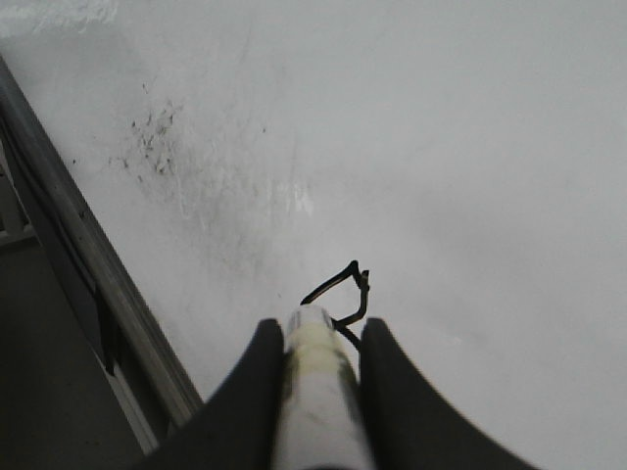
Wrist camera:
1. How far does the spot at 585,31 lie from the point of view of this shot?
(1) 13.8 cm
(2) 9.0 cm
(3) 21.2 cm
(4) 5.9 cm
(3)
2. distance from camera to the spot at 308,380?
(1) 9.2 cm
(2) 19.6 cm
(1)
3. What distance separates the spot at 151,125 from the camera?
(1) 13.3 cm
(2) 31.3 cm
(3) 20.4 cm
(2)
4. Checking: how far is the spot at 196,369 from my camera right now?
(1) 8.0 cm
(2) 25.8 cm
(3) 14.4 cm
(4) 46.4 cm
(2)
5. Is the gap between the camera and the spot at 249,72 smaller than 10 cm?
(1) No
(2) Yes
(1)
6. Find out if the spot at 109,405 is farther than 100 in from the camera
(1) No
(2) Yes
(1)
